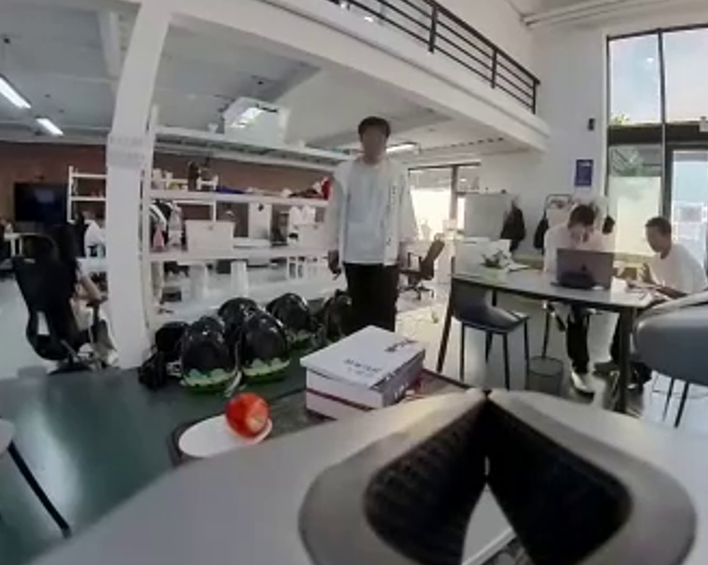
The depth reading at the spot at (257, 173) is 7.09 m.
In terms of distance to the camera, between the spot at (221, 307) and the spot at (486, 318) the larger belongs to the spot at (221, 307).
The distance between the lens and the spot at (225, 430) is 0.65 m.
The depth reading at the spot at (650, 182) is 3.17 m.
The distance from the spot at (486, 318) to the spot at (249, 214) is 6.40 m.
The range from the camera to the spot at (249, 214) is 7.32 m.
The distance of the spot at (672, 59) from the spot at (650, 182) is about 2.03 m.
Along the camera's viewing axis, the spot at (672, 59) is 2.46 m out.
